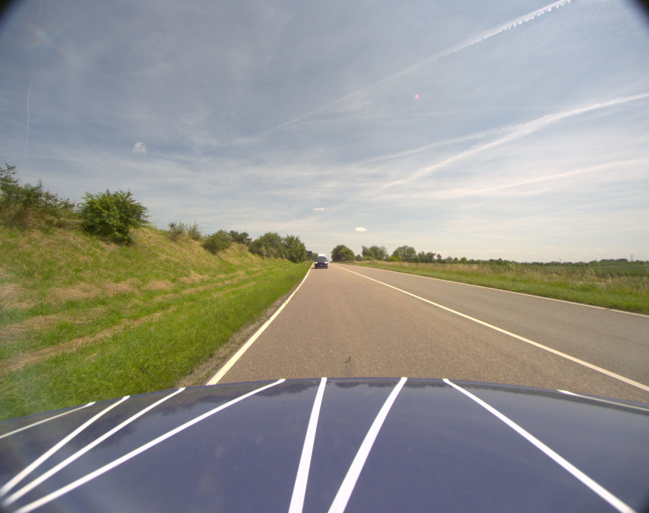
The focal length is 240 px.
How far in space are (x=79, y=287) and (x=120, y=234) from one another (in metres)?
4.58

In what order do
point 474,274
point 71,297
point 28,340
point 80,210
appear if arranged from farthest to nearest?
1. point 474,274
2. point 80,210
3. point 71,297
4. point 28,340

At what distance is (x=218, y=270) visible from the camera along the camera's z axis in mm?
14894

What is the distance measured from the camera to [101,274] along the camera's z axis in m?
7.56

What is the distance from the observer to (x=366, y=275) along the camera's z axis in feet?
66.3

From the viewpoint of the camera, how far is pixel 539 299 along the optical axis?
825cm

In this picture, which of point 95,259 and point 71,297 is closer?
point 71,297

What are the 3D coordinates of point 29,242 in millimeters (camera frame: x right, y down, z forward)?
(-8706, -413, 6985)

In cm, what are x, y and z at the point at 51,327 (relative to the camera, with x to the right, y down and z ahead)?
(-566, 146, 488)

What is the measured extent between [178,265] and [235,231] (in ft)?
227

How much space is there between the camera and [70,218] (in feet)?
29.0

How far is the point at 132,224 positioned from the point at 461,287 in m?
15.3

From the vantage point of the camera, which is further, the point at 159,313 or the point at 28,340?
the point at 159,313

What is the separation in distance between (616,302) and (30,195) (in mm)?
17490

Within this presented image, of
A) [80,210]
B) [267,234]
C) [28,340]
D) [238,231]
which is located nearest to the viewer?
[28,340]

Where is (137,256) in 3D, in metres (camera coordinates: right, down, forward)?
(-8.03, -0.01, 10.16)

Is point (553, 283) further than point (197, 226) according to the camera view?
No

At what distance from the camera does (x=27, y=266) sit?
6.05 metres

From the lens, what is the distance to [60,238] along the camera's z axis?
807 cm

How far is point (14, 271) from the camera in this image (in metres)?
5.69

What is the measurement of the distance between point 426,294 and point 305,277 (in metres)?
11.1

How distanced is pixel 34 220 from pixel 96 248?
167 centimetres

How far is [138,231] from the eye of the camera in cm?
1252
